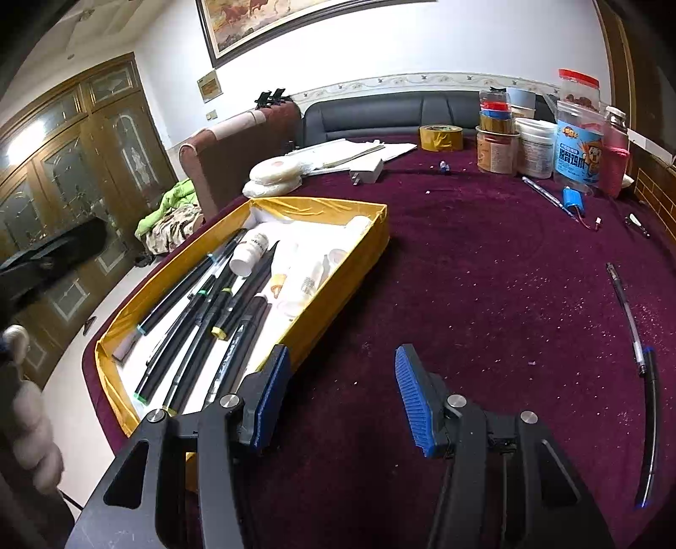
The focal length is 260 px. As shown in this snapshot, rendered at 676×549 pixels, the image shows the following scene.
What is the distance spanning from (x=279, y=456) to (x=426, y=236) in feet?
0.86

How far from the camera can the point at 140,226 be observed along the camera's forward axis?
1.77m

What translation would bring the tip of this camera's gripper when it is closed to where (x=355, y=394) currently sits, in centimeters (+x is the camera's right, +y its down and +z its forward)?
(1.0, 3.9, 4.0)

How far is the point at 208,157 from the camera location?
1.14 meters

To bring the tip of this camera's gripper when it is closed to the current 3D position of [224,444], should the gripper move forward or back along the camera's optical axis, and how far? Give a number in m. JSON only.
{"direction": "back", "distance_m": 0.075}

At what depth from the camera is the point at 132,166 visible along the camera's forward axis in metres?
2.01

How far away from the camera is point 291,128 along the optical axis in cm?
160.5

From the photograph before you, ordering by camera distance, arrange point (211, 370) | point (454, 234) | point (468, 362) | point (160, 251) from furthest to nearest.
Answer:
point (160, 251)
point (454, 234)
point (211, 370)
point (468, 362)

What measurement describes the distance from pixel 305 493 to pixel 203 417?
0.11m

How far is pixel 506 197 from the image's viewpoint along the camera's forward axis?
31.8 cm

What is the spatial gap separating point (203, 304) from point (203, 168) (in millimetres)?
1227

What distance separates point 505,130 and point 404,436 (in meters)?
0.47

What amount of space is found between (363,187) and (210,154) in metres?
1.16

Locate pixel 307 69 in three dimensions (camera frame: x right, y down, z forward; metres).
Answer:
(-0.237, -1.590, 1.401)

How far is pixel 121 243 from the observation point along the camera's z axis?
2123mm

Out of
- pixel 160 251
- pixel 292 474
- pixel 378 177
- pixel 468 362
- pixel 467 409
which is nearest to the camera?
pixel 467 409

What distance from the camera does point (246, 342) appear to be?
210mm

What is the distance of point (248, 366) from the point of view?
199 millimetres

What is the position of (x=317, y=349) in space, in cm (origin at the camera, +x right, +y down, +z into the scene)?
(-1.8, 5.1, 20.3)

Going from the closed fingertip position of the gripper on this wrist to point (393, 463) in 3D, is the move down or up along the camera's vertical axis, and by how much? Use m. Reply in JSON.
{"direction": "down", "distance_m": 0.071}

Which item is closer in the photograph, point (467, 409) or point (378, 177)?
point (467, 409)

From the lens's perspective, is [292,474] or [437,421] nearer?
[437,421]

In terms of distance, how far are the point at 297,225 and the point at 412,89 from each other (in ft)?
5.21

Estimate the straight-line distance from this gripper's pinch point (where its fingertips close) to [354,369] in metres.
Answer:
0.06

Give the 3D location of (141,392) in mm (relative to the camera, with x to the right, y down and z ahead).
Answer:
(-190, 103, 179)

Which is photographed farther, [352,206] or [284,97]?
[284,97]

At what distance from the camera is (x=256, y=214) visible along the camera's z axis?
0.38 meters
